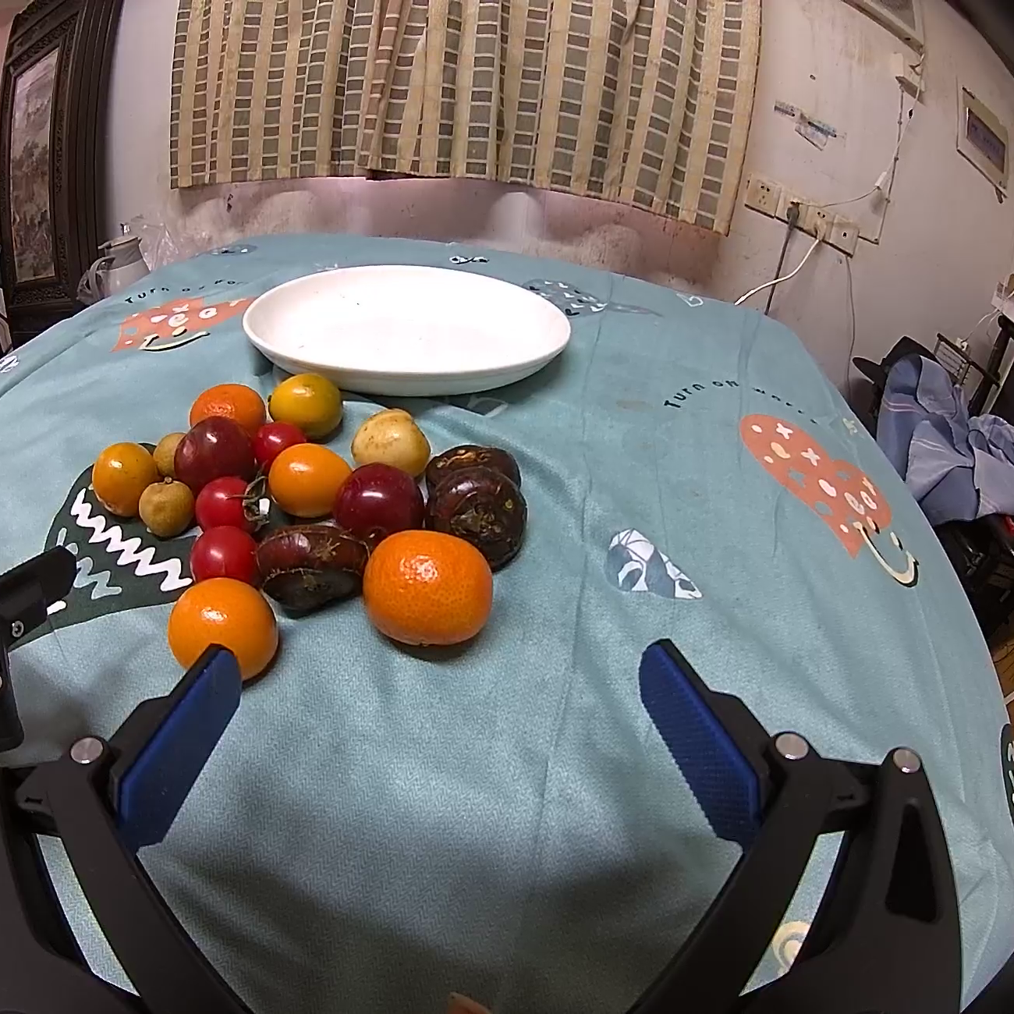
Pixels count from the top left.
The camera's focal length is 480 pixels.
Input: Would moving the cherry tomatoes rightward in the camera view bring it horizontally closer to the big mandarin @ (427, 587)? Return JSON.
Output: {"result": "yes"}
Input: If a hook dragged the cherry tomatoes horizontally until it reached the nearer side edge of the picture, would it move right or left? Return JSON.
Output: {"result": "left"}
